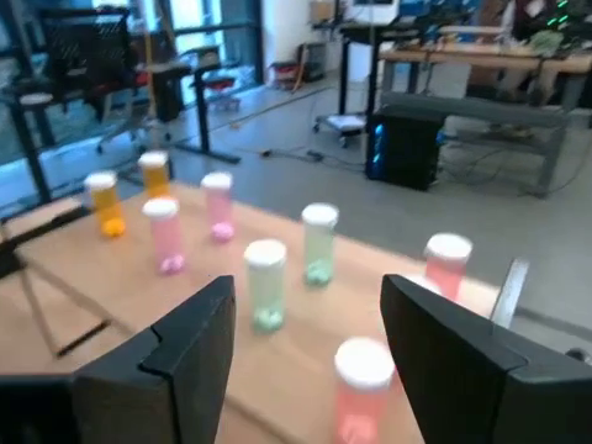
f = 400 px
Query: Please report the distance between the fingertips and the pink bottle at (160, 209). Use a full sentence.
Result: The separation between the fingertips and the pink bottle at (160, 209) measures 0.234 m.
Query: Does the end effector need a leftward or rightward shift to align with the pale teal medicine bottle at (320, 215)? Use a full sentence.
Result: Relative to the gripper, the pale teal medicine bottle at (320, 215) is on the right.
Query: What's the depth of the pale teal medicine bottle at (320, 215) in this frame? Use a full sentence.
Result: Seen from the camera, the pale teal medicine bottle at (320, 215) lies at a depth of 0.302 m.
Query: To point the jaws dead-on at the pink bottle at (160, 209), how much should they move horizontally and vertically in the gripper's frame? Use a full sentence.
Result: The sideways and vertical offset from the gripper's axis to the pink bottle at (160, 209) is 0.103 m left and 0.047 m down.
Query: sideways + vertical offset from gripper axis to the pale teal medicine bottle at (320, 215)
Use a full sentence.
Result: Aligning the claw with the pale teal medicine bottle at (320, 215) in the tool frame takes 0.021 m right and 0.046 m down.
